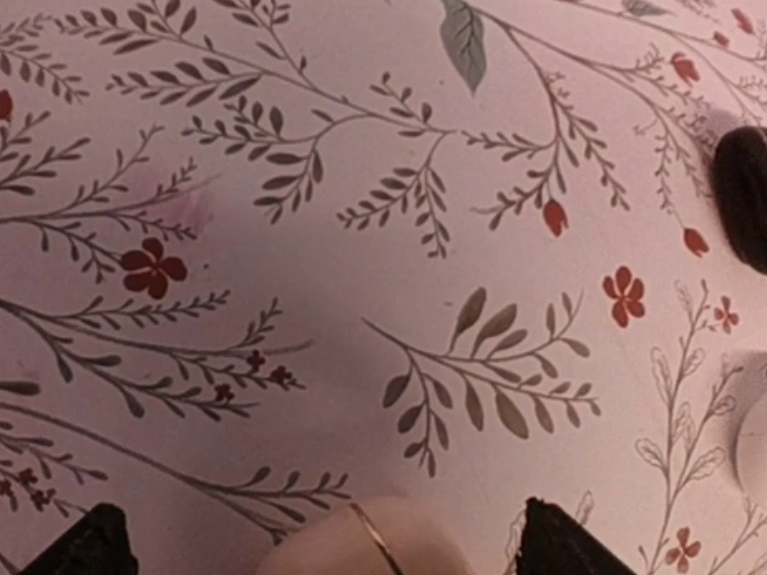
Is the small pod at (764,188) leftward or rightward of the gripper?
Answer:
Right.
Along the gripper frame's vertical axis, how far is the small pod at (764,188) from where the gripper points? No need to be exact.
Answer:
Move the gripper 0.04 meters up.
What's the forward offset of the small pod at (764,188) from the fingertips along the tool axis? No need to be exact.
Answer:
Around 0.08 meters to go.
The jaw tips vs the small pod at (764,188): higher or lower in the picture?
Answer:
In the picture, the jaw tips appear lower than the small pod at (764,188).
